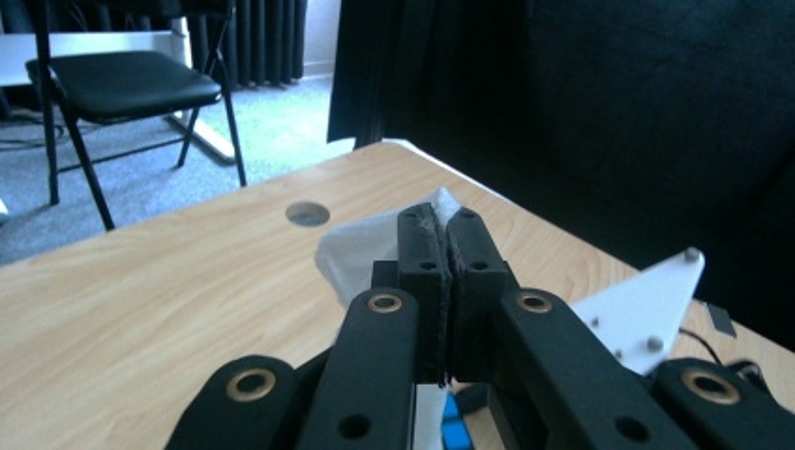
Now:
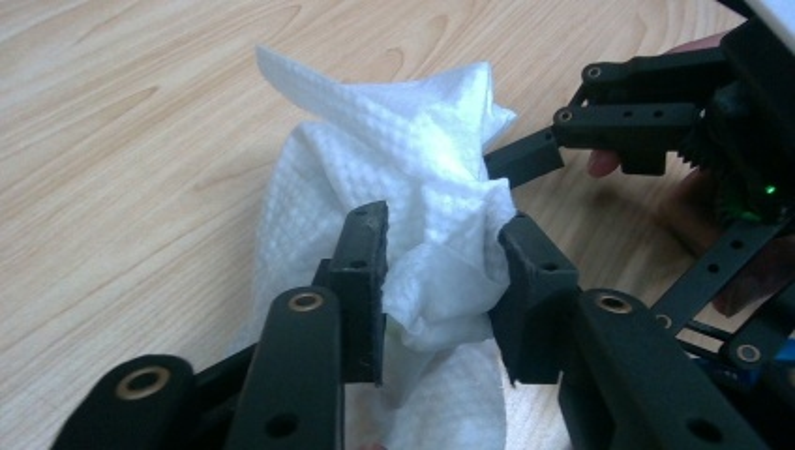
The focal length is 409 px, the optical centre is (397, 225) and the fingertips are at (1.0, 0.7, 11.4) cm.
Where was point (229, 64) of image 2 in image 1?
[305, 318]
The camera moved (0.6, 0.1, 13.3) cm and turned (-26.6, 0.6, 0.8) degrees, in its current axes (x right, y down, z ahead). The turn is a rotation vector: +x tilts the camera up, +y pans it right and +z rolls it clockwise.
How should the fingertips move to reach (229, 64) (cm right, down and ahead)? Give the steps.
Match in image 1: (305, 318)
Lens distortion: small
Corrected for the turn = (305, 318) rotated by (26.6, -0.6, -0.8) degrees = (300, 126)
Parallax in x = 300 - 229 = 71 px
Pixels from centre = 300 - 397 = -97 px
Depth = (focal length * move right - pixels from centre * move ahead) / parallax = (409 * 0.6 - (-97) * 13.3) / 71 = (245.4 - (-1290.1)) / 71 = 1535.5 / 71 = 21.6 cm
Right of the camera = (x - centre x) * depth / focal length = (229 - 397) * 21.6 / 409 = -8.9 cm
Down from the camera = (y - centre y) * depth / focal length = (64 - 225) * 21.6 / 409 = -8.5 cm
From the fingertips = (right, down, depth) - fingertips = (-8.9, -8.5, 21.6) - (1.0, 0.7, 11.4) = (-9.9, -9.2, 10.2) cm
Between the fingers? no
